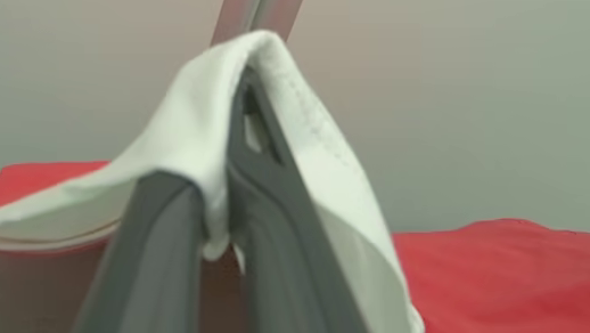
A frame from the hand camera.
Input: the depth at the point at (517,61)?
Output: Roughly 0.672 meters
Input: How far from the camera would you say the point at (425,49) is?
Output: Roughly 0.616 meters
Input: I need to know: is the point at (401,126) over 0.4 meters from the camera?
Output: Yes
